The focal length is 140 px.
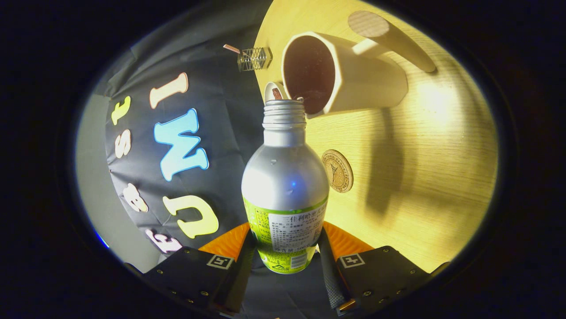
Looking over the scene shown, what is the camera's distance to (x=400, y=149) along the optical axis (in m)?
0.147

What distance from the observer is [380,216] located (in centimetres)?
20.6

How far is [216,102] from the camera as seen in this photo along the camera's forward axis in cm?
60.5

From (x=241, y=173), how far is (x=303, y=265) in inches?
24.14

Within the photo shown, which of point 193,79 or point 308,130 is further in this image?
point 193,79

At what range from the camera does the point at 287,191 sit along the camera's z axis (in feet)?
0.260

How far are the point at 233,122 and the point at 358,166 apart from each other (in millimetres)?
616

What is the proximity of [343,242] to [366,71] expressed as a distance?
14.4 centimetres

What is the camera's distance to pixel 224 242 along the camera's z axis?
9.4 centimetres

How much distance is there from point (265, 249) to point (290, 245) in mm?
27

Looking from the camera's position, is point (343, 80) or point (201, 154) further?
point (201, 154)

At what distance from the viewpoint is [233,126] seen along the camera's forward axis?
646mm

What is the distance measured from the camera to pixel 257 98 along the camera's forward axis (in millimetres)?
656

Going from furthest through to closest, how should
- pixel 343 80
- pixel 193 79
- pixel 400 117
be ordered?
pixel 193 79 → pixel 400 117 → pixel 343 80

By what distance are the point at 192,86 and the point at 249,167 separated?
83.5 cm

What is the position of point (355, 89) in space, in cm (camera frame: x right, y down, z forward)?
(4.5, -5.7, 7.6)

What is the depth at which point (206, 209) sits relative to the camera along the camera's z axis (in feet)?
2.115

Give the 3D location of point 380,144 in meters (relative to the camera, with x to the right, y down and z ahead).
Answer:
(0.133, -0.034, 0.174)

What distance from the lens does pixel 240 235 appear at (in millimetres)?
109

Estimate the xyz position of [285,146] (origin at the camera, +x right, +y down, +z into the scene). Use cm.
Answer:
(-0.1, -1.3, 8.7)

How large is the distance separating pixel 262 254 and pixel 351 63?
7.53 inches

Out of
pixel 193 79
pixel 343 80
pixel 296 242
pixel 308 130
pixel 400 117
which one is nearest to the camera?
pixel 343 80

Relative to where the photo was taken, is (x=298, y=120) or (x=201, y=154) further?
(x=201, y=154)
